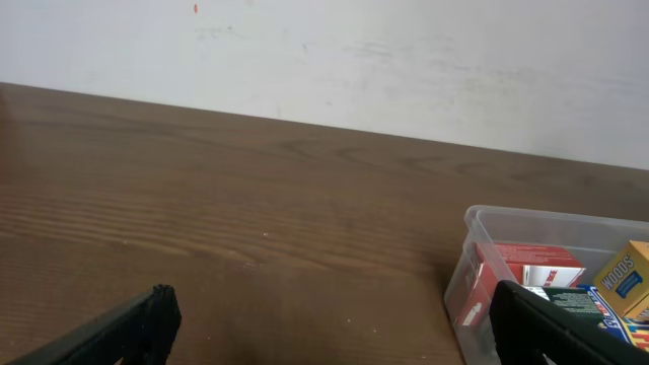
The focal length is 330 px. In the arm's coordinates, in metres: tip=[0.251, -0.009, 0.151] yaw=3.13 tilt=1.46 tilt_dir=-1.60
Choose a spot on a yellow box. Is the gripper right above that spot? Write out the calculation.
Yellow box: at (623, 277)
Going straight down, the gripper lands: below the image
Gap right in the image: about 0.278 m
Gap up in the image: about 0.136 m
Image right, in the arm's axes = (cos(yaw), sin(yaw)) = (cos(3.13), sin(3.13)) = (-1.000, 0.012)
Image up, in the arm's axes = (-sin(yaw), cos(yaw)) = (-0.012, -1.000)
Move = gap right * image right + gap up * image up = 0.278 * (-1.000, 0.012) + 0.136 * (-0.012, -1.000) = (-0.280, -0.133) m
New position = tip + move = (0.251, -0.009) + (-0.280, -0.133) = (-0.029, -0.142) m
Distance to move = sqrt((-0.280)^2 + (-0.133)^2) = 0.310 m
Lined up (within 0.02 m)? 0.310 >= 0.02, so no
